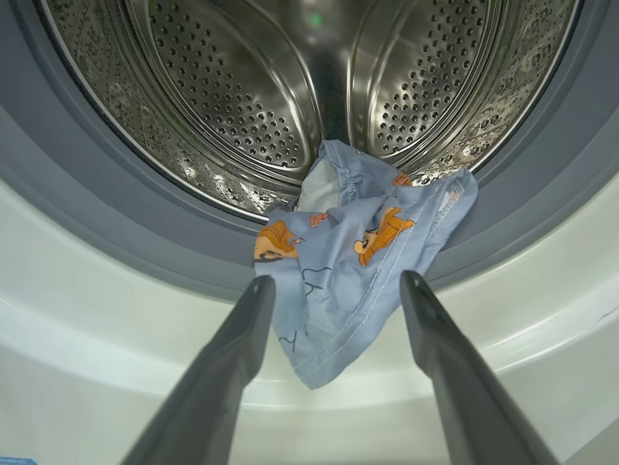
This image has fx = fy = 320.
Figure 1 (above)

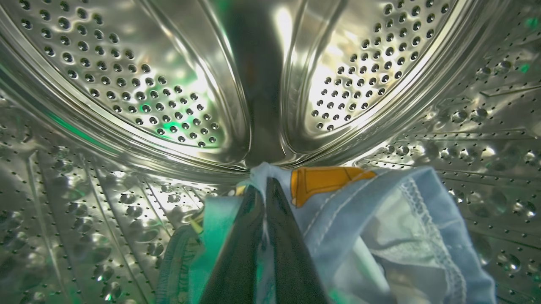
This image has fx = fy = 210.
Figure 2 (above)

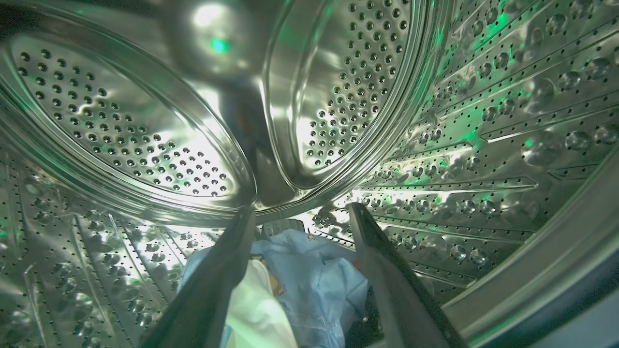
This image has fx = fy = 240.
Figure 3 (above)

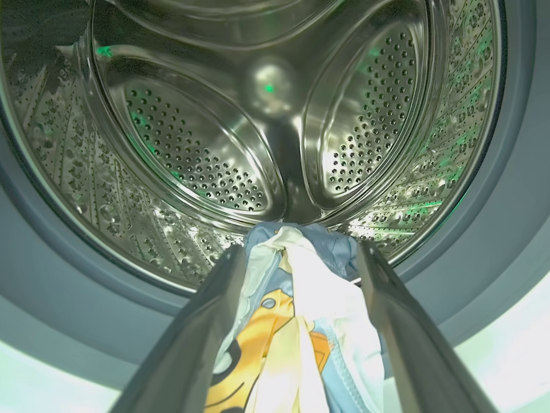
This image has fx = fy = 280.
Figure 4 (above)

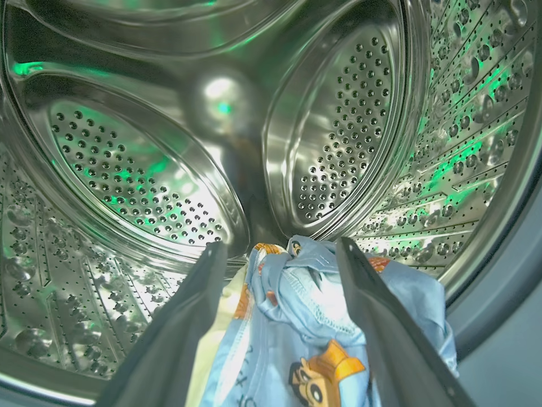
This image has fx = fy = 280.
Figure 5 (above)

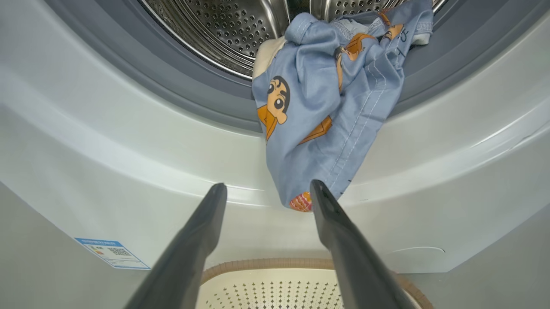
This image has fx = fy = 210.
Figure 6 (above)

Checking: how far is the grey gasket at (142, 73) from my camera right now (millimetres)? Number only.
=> 147
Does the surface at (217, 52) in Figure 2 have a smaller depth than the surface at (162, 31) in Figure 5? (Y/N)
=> Y
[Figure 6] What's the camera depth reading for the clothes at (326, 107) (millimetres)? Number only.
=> 145
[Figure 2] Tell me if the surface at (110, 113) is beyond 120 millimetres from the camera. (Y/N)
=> Y
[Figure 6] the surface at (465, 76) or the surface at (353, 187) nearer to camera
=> surface at (465, 76)
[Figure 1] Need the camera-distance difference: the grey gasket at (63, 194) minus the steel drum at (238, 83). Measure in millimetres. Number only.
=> -321
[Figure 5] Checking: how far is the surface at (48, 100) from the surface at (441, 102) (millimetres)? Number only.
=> 478
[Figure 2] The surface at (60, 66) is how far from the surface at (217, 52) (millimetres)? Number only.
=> 179
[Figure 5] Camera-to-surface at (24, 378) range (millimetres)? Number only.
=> 157
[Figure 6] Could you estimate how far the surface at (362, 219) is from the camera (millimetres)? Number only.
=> 233
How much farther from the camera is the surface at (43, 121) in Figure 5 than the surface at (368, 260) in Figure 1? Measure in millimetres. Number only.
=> 182
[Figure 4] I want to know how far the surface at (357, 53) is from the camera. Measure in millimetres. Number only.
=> 400
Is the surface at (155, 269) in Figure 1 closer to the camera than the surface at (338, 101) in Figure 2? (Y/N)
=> Y
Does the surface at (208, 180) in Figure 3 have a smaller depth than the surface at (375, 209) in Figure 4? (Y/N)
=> Y
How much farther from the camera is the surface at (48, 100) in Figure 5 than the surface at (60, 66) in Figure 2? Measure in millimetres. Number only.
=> 126
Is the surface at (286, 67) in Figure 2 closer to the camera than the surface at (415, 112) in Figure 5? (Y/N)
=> Y
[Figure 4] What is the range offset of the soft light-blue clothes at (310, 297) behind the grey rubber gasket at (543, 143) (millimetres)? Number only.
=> 64
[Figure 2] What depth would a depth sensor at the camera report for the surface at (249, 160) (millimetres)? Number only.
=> 312
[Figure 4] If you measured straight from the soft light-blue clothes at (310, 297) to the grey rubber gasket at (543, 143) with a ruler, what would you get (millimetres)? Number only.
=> 162
